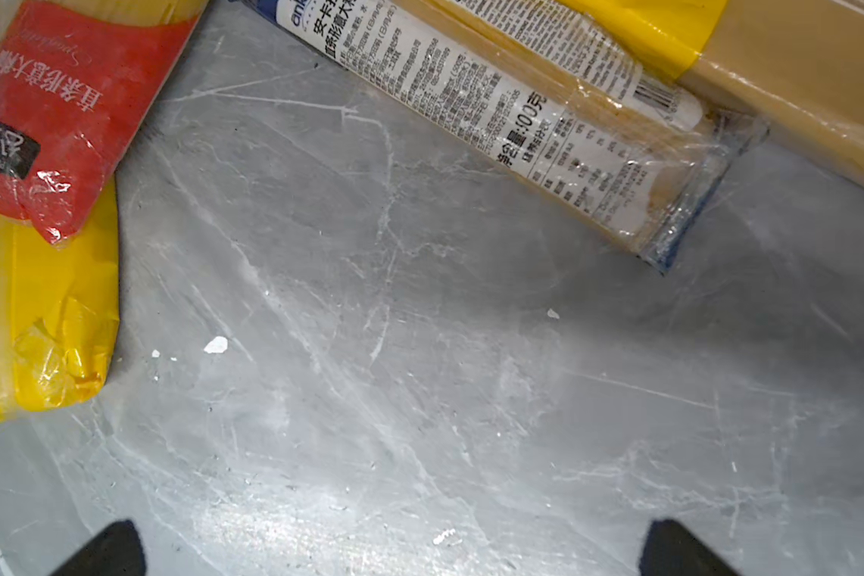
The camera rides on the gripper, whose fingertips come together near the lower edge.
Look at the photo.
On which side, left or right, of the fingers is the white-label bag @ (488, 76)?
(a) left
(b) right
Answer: b
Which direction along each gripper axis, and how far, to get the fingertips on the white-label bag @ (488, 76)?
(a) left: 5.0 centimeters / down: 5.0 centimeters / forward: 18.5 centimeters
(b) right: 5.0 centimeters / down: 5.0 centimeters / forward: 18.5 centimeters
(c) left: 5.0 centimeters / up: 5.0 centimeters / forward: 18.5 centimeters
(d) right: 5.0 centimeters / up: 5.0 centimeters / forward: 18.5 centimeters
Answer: d
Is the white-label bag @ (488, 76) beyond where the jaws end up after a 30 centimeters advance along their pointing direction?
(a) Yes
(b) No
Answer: b
